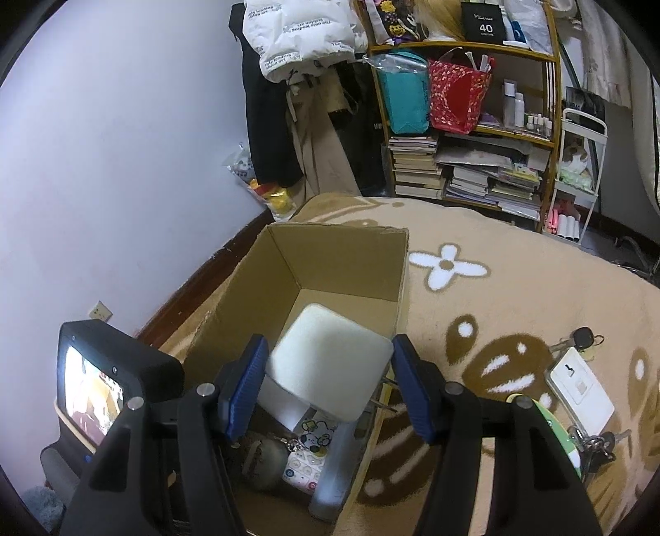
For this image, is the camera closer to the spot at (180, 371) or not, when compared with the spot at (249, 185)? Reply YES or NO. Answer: YES
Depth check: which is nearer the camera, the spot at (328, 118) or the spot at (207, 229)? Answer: the spot at (328, 118)
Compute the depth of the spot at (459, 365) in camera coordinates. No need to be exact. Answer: 21 cm
